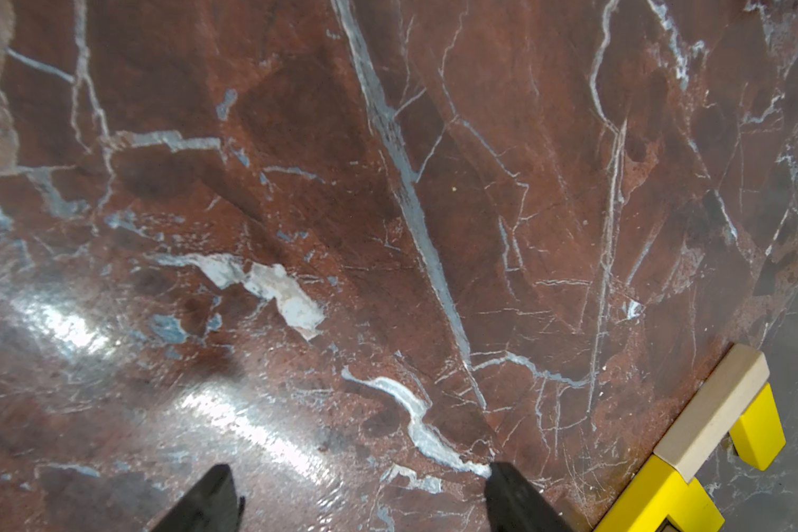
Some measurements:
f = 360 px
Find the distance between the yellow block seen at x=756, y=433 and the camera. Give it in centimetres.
It's 25.4 cm away.
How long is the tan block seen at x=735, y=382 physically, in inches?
close to 3.5 in
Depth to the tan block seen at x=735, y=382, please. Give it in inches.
8.9 in or so.
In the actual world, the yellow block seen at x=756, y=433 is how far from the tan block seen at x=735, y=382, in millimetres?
roughly 66 mm
